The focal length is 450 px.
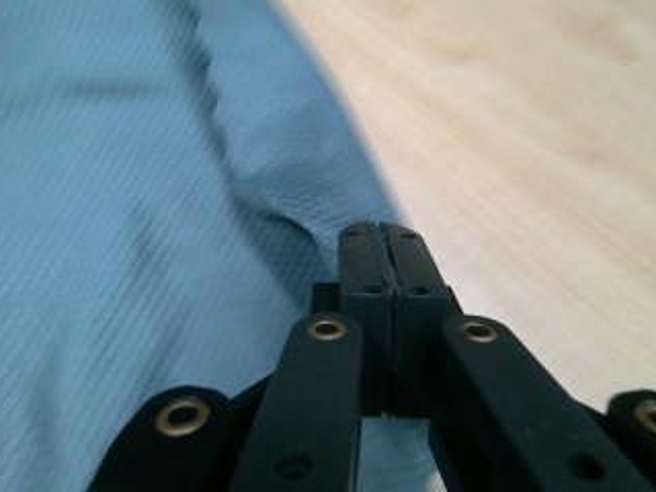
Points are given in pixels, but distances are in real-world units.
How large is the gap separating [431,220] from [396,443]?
7.4 centimetres

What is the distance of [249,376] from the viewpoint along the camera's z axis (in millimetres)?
118

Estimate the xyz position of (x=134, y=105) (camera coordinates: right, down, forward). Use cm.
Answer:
(-6.5, -4.7, 15.1)

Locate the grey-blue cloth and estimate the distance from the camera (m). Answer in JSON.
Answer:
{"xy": [91, 206], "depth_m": 0.134}

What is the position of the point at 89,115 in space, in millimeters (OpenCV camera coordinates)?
(-78, -43, 147)

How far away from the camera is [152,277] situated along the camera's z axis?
0.415 feet

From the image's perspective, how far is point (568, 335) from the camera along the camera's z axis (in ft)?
0.434

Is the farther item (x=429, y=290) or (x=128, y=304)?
(x=128, y=304)

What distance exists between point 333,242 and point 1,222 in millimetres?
96

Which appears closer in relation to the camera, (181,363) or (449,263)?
(181,363)

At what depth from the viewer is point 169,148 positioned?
0.475ft

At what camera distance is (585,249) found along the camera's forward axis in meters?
0.146

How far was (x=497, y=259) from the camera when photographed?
14.1 cm

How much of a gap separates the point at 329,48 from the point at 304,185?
0.256ft

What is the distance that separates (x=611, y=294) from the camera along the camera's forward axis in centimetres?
14.0

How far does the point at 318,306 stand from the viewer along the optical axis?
86 millimetres

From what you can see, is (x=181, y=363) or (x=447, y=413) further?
(x=181, y=363)

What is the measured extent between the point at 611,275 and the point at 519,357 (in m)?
0.101
